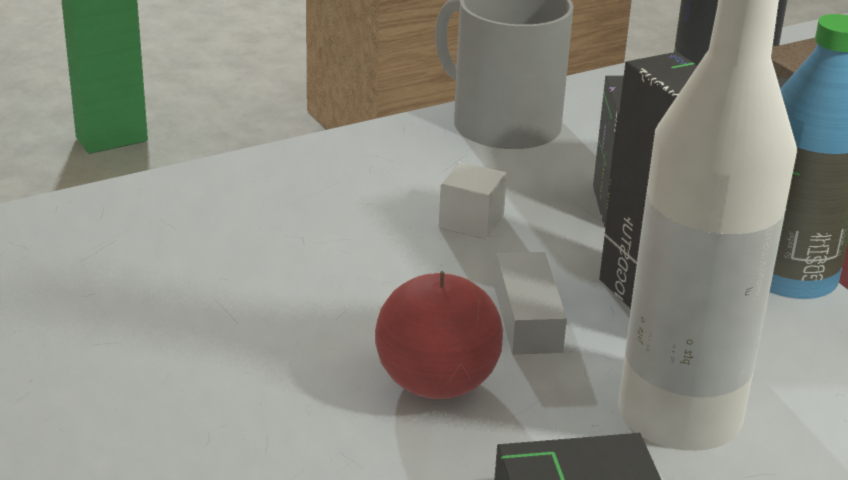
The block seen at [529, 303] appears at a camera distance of 92.0 cm.
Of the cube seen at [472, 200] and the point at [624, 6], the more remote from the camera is the point at [624, 6].
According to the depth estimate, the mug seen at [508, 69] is 111.6 cm from the camera.
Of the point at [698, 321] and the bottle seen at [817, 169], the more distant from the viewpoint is the bottle seen at [817, 169].
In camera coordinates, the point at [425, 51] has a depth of 225.7 cm.
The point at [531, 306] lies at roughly 91.7 cm from the camera.
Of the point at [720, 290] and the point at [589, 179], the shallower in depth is the point at [720, 290].
